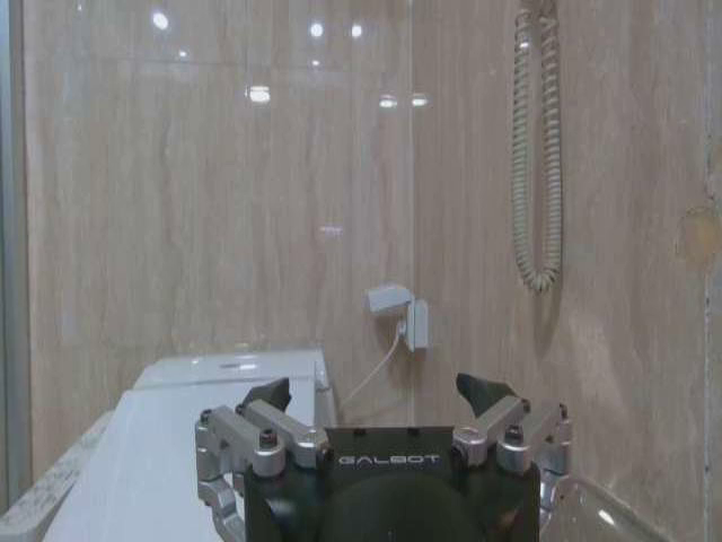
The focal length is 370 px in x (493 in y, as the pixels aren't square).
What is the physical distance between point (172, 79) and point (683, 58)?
1.093m

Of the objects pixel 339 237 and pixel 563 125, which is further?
pixel 339 237

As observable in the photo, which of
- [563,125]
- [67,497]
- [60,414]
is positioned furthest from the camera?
[60,414]

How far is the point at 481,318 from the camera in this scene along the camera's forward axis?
75.8 cm

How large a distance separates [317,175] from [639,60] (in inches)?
31.69

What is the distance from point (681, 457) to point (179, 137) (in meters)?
1.126

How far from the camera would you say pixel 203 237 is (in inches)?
39.62

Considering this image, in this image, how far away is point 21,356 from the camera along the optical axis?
0.928 metres

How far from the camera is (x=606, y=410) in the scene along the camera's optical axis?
428mm

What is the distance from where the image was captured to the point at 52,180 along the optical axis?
95.1 centimetres

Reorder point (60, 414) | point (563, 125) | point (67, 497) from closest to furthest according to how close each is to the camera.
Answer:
point (563, 125), point (67, 497), point (60, 414)

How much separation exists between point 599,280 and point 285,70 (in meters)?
0.916

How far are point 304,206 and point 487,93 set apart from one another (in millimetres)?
551

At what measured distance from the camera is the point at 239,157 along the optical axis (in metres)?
1.025

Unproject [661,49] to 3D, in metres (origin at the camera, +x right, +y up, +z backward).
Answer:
(0.284, 0.163, -0.344)

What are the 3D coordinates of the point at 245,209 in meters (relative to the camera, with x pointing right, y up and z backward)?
(-0.334, 0.143, -1.024)

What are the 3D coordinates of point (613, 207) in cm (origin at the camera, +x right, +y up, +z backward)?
(28.1, 5.9, -40.8)

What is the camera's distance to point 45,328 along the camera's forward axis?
940mm

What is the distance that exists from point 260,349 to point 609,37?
90.9 centimetres

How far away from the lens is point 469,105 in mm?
777

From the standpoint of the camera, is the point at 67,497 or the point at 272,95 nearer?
the point at 67,497

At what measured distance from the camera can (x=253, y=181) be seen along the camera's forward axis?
3.376 ft

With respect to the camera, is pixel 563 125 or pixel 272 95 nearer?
pixel 563 125
